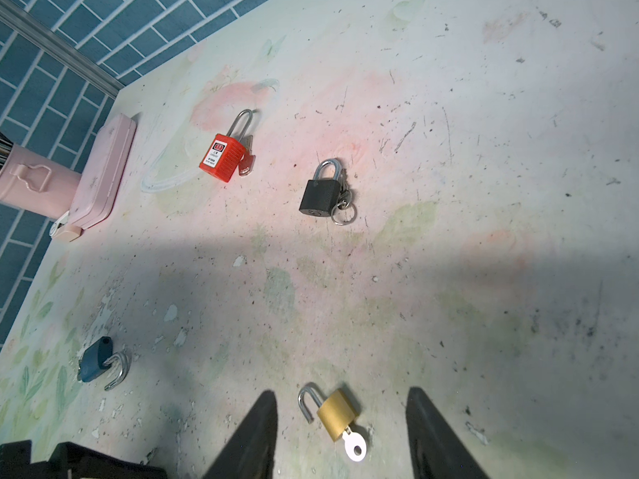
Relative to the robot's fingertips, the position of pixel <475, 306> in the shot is higher.
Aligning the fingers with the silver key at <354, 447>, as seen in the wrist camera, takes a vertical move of 0.091 m down.
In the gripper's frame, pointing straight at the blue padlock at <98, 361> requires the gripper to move down.
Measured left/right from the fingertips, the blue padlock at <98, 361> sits 0.269 m to the left.
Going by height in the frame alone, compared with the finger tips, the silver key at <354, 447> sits lower.
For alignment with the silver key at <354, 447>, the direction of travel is right.
